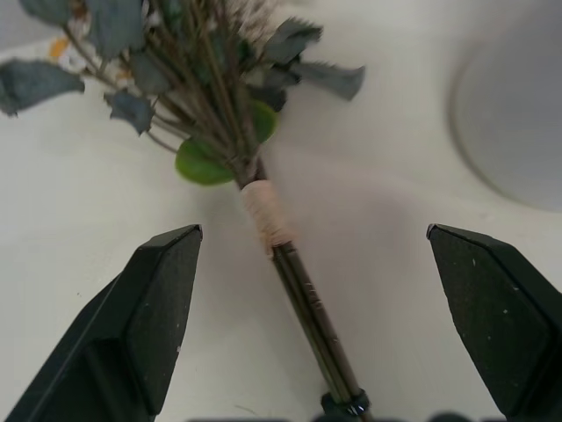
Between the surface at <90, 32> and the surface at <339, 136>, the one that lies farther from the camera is the surface at <339, 136>.
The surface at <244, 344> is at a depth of 13.8 centimetres.
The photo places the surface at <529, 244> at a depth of 15.2 centimetres.
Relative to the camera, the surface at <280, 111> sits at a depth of 17.1 centimetres.
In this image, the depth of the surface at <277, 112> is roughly 17.1 centimetres.
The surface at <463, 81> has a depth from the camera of 16.6 centimetres.
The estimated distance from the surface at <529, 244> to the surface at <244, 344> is 13.1 centimetres.
